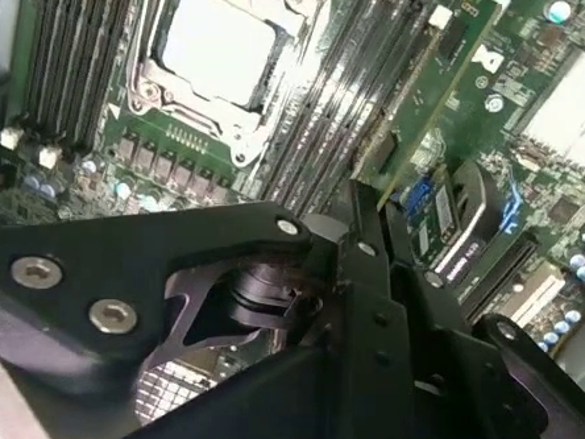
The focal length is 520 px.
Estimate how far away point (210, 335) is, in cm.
10.2
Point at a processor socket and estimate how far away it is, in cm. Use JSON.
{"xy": [229, 25], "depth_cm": 22.3}
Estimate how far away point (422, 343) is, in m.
0.108
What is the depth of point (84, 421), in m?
0.066
